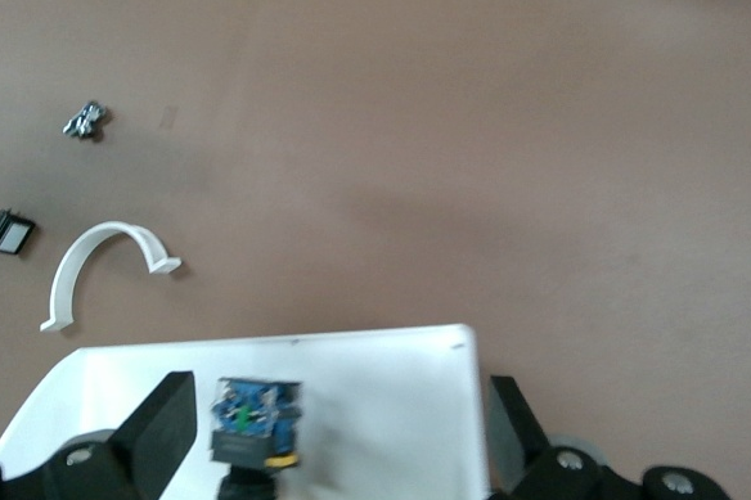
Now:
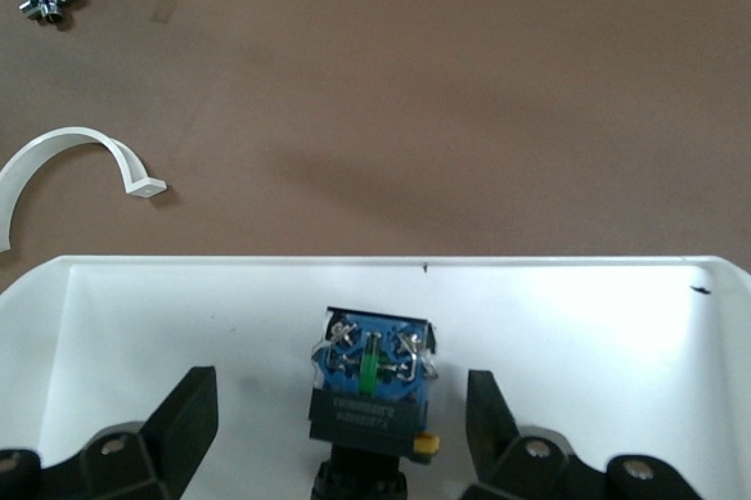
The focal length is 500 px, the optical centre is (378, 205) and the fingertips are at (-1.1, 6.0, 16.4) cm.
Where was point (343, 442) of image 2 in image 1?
[233, 463]
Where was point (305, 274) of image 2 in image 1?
[225, 351]
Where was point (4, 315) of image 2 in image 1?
[47, 396]
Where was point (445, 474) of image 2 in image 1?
[312, 476]
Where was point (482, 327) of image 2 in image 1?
[330, 379]
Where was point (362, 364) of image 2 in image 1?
[238, 413]
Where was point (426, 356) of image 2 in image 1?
[278, 404]
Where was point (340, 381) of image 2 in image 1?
[227, 424]
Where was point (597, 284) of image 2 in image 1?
[399, 348]
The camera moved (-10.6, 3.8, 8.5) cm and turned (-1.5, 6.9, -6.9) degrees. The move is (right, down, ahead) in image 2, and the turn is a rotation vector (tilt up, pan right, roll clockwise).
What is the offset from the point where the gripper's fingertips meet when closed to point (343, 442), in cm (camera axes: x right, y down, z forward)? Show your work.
Match in image 1: (233, 463)
Lens distortion: small
With the camera's turn undone = (233, 463) rotated by (1.5, -6.9, 6.9) degrees = (137, 435)
Shift in x = 137 - 343 = -206 px
Pixels from centre = 137 - 378 = -241 px
Depth = (focal length * move right - pixels from centre * move ahead) / shift = (500 * (-10.6) - (-241) * 8.5) / (-206) = (-5300 - (-2048.5)) / (-206) = -3251.5 / (-206) = 15.8 cm
Right of the camera = (x - centre x) * depth / focal length = (343 - 378) * 15.8 / 500 = -1.1 cm
Down from the camera = (y - centre y) * depth / focal length = (442 - 205) * 15.8 / 500 = 7.5 cm
Offset = (right, down, depth) - fingertips = (-1.1, 7.5, 15.8) - (-1.1, 6.0, 16.4) = (0.0, 1.5, -0.6) cm
Would the fingertips close on that exact spot? maybe
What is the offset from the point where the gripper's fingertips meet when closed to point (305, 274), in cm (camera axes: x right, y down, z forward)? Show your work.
Match in image 1: (225, 351)
Lens distortion: small
With the camera's turn undone = (225, 351) rotated by (1.5, -6.9, 6.9) degrees = (141, 320)
Shift in x = 141 - 305 = -164 px
Pixels from centre = 141 - 378 = -237 px
Depth = (focal length * move right - pixels from centre * move ahead) / shift = (500 * (-10.6) - (-237) * 8.5) / (-164) = (-5300 - (-2014.5)) / (-164) = -3285.5 / (-164) = 20.0 cm
Right of the camera = (x - centre x) * depth / focal length = (305 - 378) * 20.0 / 500 = -2.9 cm
Down from the camera = (y - centre y) * depth / focal length = (274 - 205) * 20.0 / 500 = 2.8 cm
Offset = (right, down, depth) - fingertips = (-2.9, 2.8, 20.0) - (-1.1, 6.0, 16.4) = (-1.8, -3.2, 3.6) cm
Would the fingertips close on that exact spot? no
